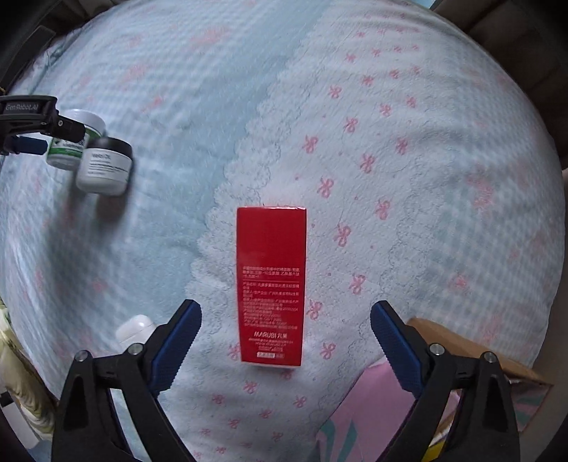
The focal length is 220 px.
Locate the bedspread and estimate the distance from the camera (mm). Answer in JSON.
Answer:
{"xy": [391, 178], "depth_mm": 155}

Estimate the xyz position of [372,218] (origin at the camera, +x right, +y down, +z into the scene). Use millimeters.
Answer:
(67, -18, 156)

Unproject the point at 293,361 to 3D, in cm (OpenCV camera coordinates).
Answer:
(0.6, 7.7, 12.6)

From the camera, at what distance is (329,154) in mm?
158

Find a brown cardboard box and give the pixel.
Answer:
[472,352]

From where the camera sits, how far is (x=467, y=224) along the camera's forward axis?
0.15 metres

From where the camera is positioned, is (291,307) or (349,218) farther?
(349,218)

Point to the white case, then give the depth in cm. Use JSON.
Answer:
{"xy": [135, 329], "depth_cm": 15.3}

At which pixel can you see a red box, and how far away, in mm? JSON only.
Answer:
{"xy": [272, 286], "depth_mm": 125}

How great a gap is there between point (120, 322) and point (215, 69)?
0.27 metres

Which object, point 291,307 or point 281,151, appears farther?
point 281,151

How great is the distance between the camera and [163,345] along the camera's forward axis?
0.07 m

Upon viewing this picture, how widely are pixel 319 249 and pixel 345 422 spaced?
156 millimetres

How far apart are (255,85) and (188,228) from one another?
14.1 cm

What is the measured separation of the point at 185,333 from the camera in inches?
3.39

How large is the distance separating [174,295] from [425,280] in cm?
21.2

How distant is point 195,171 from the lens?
0.536 ft

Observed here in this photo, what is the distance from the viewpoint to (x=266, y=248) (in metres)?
0.12

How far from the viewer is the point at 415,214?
0.15 meters

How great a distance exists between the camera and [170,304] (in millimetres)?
164
